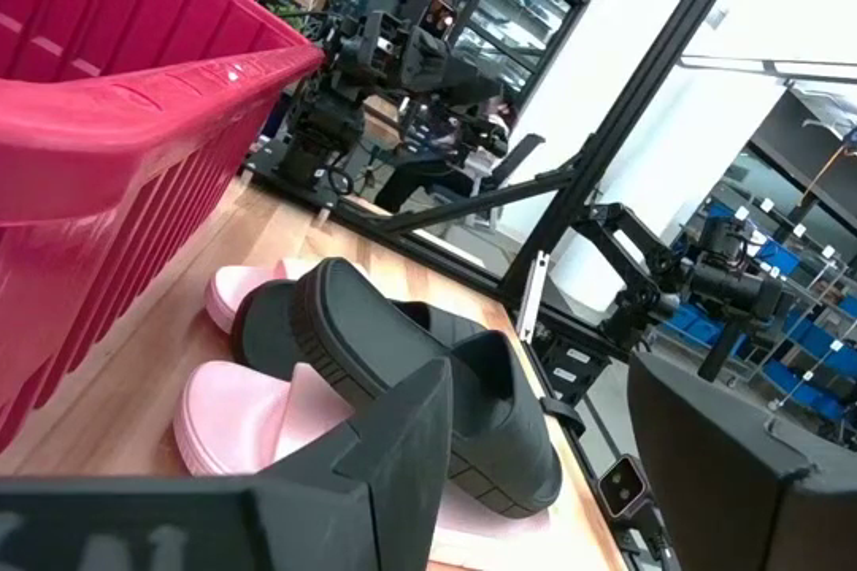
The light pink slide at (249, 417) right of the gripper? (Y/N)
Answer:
N
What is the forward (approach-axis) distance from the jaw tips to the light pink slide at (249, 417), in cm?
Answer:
15.8 centimeters
